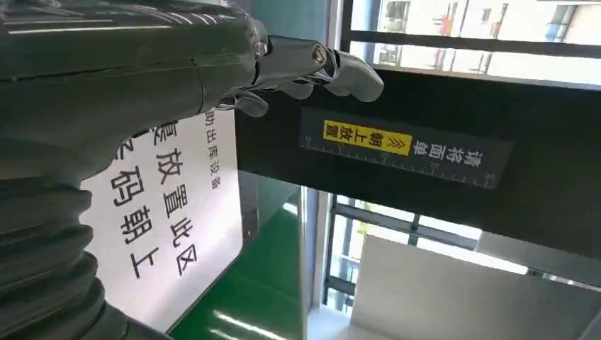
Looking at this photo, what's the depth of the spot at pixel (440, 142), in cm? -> Approx. 28.4 cm.
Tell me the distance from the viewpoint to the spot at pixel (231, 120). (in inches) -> Approx. 14.0 in.
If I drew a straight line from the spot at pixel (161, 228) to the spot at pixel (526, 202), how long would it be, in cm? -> Approx. 34.3 cm.
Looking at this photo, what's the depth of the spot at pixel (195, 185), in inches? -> Approx. 12.7 in.
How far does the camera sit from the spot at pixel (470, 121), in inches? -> Approx. 10.6 in.
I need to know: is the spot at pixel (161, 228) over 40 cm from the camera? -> Nope.
